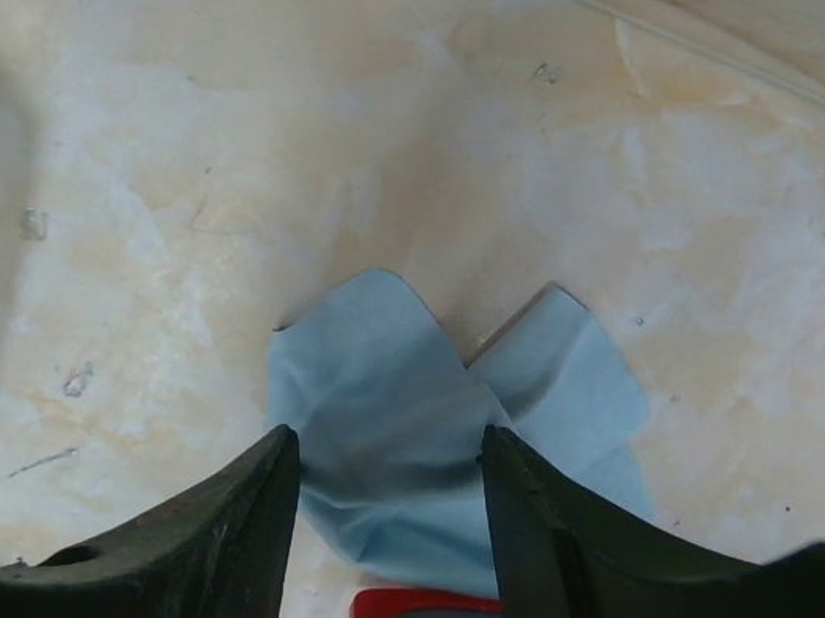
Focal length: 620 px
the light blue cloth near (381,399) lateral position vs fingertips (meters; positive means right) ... -0.004
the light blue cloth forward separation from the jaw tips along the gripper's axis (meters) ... 0.010
